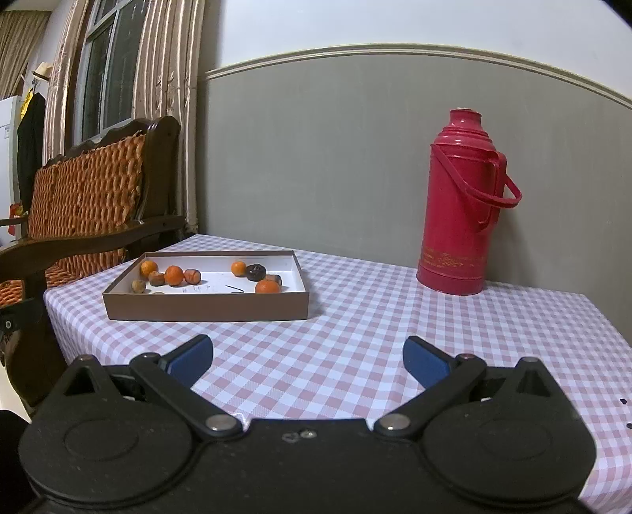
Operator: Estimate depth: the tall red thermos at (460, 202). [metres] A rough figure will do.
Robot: 0.48 m
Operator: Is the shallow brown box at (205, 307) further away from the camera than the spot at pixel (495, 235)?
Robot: No
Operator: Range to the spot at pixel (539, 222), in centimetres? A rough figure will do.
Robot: 53 cm
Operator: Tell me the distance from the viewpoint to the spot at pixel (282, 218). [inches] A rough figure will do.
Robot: 33 in
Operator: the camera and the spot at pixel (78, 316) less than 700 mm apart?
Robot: Yes
